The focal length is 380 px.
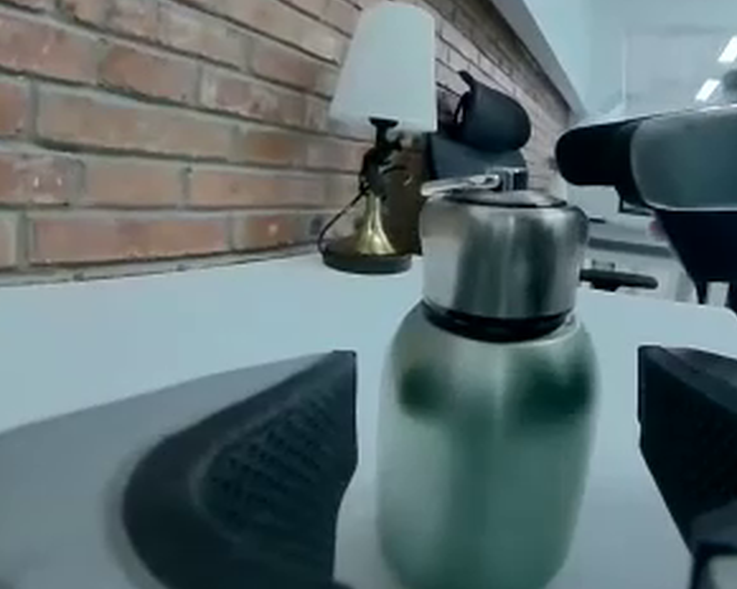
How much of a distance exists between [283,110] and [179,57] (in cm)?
17.1

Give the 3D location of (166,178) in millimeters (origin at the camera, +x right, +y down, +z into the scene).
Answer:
(-242, -120, 448)

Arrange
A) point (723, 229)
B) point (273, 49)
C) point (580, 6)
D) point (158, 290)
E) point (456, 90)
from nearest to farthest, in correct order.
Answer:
point (723, 229) < point (158, 290) < point (273, 49) < point (456, 90) < point (580, 6)

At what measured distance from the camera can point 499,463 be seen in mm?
89

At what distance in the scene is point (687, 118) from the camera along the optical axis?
0.202 ft

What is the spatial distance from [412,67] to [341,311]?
33.7 cm

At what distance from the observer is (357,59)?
0.471 metres

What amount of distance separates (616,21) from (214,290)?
9.227 ft

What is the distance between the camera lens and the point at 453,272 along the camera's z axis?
99 mm

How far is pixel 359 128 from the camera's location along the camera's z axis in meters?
0.668

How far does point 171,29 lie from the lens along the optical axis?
0.380 metres

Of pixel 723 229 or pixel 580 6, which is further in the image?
pixel 580 6

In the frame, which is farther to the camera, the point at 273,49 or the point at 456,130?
the point at 456,130

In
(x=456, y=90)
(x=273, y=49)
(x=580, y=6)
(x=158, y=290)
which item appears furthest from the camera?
(x=580, y=6)

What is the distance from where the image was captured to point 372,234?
1.886 ft

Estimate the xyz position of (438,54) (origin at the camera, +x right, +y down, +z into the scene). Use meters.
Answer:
(0.137, -0.560, 0.786)

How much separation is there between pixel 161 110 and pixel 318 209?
0.966ft

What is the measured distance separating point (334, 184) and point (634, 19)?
256.3 cm

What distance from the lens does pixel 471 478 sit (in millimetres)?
93

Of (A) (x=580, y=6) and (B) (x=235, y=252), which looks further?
(A) (x=580, y=6)

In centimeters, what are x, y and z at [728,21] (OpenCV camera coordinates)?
(220.8, -164.0, 128.8)

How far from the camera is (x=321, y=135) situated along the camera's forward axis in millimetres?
608

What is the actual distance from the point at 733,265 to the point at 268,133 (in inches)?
21.95
